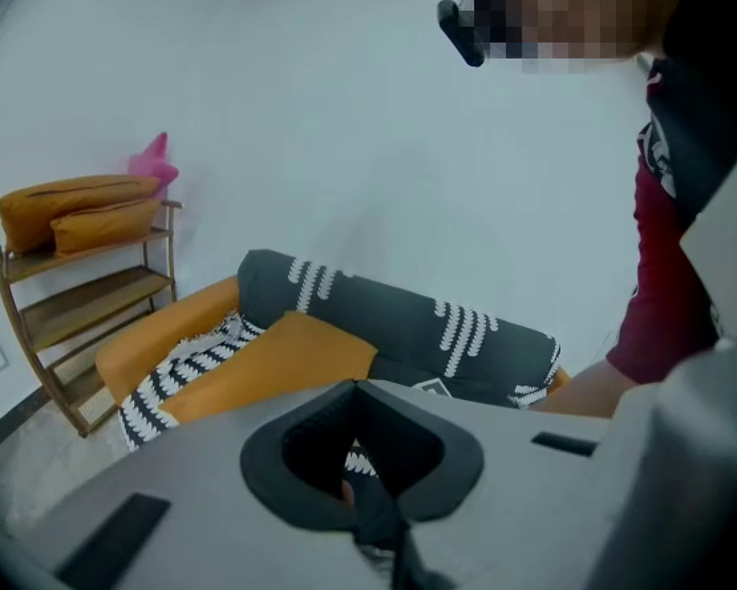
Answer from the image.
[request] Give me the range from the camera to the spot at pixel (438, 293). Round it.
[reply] Maybe 80 cm.
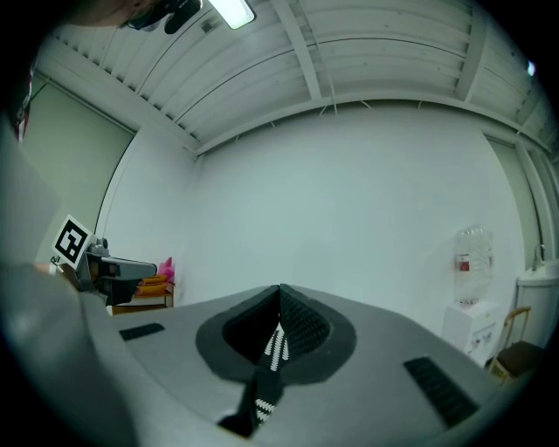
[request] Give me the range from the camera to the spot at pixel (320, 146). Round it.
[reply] Maybe 107 cm.
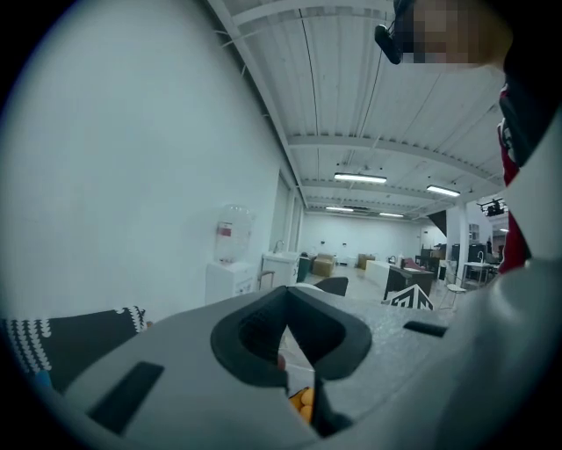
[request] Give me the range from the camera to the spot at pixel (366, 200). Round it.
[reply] Maybe 441 cm.
